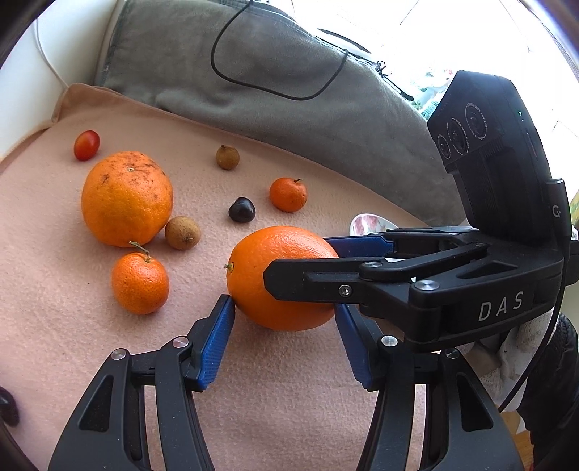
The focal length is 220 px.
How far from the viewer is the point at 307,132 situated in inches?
10.95

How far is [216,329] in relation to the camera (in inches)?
3.50

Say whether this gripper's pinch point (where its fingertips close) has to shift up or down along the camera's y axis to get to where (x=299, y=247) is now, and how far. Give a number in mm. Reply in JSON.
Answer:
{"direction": "up", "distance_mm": 31}

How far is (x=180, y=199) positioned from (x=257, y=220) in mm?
77

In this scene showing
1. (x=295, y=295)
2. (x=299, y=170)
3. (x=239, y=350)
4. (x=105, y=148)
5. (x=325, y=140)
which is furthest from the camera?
(x=299, y=170)

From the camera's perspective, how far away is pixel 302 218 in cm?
25.0

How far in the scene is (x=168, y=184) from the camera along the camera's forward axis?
0.142 meters

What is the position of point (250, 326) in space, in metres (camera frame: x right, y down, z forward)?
(-0.024, 0.058, 0.141)

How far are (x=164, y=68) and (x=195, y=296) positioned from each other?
30.4 centimetres

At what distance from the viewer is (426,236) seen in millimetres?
118

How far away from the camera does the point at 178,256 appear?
5.93 inches

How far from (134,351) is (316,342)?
0.126 m

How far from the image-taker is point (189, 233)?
5.88 inches

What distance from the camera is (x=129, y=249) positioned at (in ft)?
0.428

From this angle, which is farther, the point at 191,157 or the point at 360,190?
the point at 360,190

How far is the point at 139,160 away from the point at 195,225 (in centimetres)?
6.5

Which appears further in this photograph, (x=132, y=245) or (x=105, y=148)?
(x=105, y=148)

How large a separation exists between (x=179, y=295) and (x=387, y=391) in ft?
0.424

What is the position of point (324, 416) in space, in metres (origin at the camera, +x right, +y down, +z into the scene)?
(0.027, 0.119, 0.115)

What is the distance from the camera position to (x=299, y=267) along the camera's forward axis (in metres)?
0.092

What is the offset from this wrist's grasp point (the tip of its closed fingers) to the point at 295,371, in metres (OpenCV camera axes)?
(0.007, 0.053, 0.001)

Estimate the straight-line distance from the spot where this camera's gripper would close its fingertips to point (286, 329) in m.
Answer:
0.019

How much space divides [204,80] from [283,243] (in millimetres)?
262

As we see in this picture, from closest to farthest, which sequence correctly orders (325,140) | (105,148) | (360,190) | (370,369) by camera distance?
(370,369)
(105,148)
(325,140)
(360,190)

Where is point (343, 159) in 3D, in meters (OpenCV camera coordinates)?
(0.089, -0.126, 0.320)

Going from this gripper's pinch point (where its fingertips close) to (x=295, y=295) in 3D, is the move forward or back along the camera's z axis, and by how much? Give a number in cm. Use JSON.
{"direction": "back", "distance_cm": 3.6}
